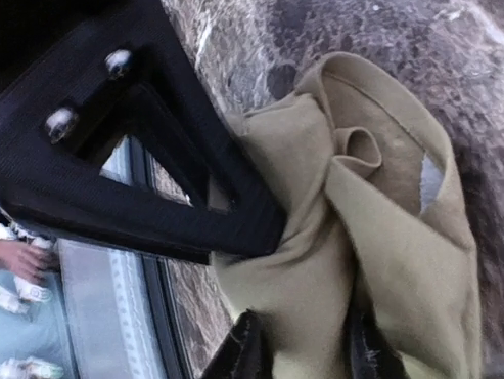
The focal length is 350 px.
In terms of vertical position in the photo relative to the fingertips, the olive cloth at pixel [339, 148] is further up.
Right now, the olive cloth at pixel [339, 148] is 5.8cm from the gripper tips.
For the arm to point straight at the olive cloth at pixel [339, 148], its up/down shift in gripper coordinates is 5.0cm up.
